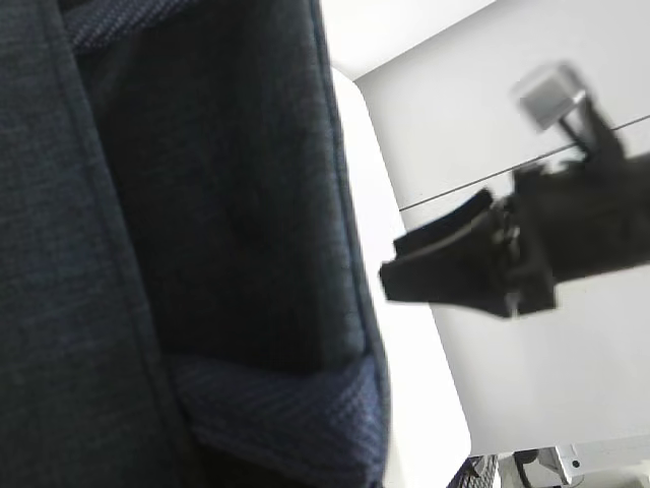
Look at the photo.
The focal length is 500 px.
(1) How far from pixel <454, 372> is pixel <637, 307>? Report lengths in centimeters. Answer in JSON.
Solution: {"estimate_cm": 26.3}
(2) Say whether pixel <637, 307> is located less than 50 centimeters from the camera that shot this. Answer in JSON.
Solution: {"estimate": false}
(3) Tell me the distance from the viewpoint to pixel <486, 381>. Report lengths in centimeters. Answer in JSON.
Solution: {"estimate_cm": 74.7}
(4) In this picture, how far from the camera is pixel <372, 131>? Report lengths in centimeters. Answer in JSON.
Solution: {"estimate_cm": 81.2}
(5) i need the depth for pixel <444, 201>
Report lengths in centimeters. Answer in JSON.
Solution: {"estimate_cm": 78.0}
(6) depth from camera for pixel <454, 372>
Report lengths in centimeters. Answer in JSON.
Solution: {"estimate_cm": 76.5}
